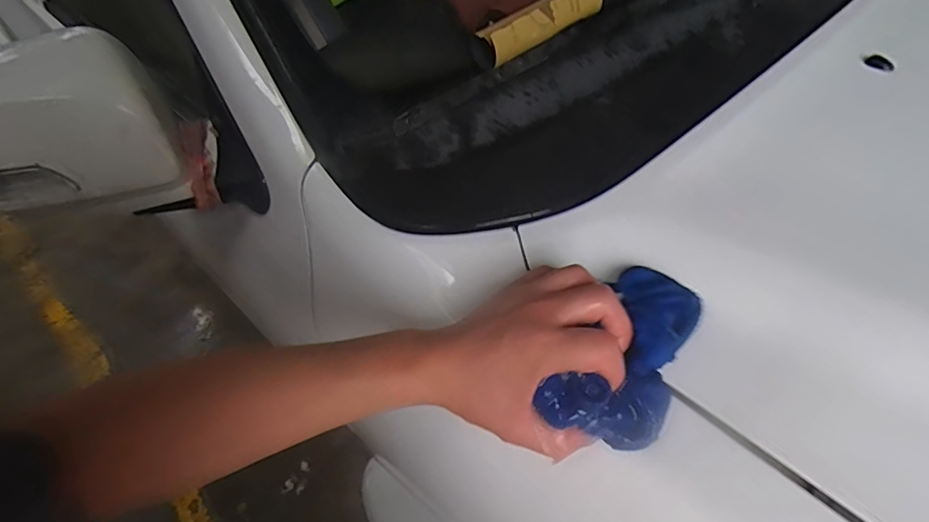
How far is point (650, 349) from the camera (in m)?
0.30
